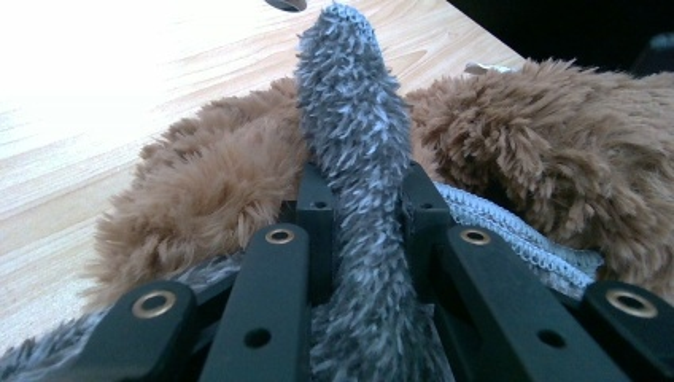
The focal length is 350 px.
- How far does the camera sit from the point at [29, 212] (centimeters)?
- Maybe 17.2 centimeters.
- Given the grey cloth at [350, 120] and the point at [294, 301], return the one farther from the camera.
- The farther one is the grey cloth at [350, 120].
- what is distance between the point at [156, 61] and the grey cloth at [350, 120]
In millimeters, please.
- Approximately 220 millimeters.
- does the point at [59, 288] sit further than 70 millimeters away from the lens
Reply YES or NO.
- YES
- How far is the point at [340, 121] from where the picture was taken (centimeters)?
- It's about 10.3 centimeters away.
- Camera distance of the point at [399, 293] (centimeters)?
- Its depth is about 8.1 centimeters.
